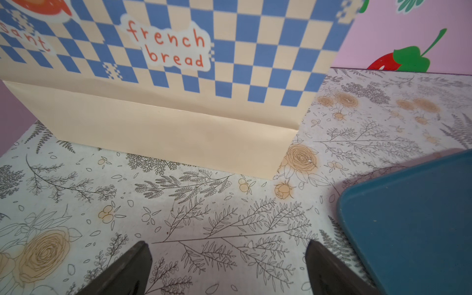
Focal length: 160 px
In the gripper's frame, the paper bag located at [184, 81] sits relative to its pointing line, up or down, at 78 mm up.
The picture puts the paper bag located at [184, 81] at a depth of 116 mm.
The dark blue tray located at [405, 213] is positioned to the gripper's right.
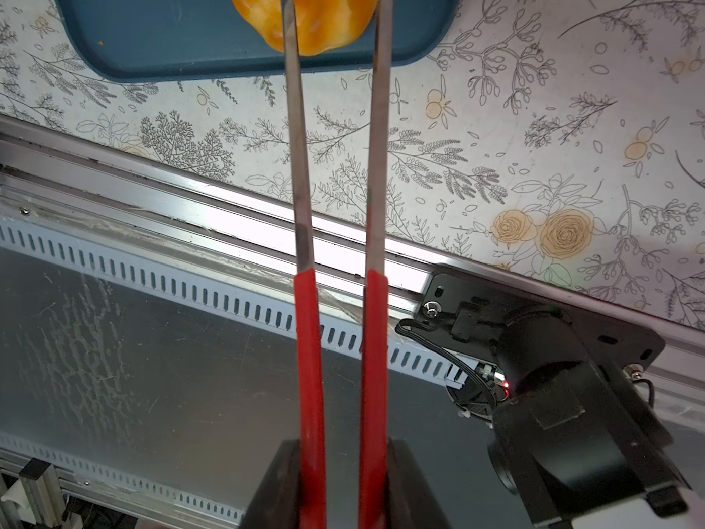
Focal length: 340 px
In the gripper's frame, the dark blue tray located at [153, 26] sits relative to its pointing line, up or down, at 127 mm up.
The picture puts the dark blue tray located at [153, 26] at a depth of 241 mm.
The dark blue tray located at [153, 26] is positioned to the gripper's left.
